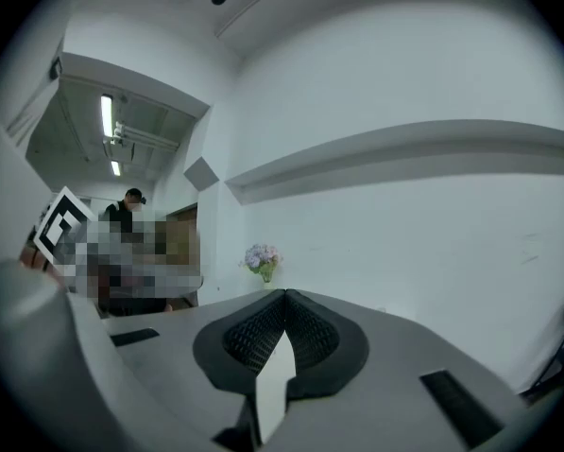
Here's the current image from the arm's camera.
1. Which object lies further away from the lens, pixel (220,210) or pixel (320,273)?
pixel (220,210)
2. From this vantage point, how far off is pixel (226,252) (metres)? Roughly is fine. Just the number.
0.94
3. Checking: how far is pixel (348,191) from my camera right now (metres)? Roughly is fine. Just the number.
0.60
4. What's the range from the camera to pixel (385,219) (metres)? Roughly is fine. Just the number.
0.50
5. what is distance of pixel (298,116) to the camera
Measure in metres. Roughly is fine. Just the number.
0.59
6. I want to know how far pixel (369,222) is from the camera. Measure in metres. Roughly is fine. Just the number.
0.54
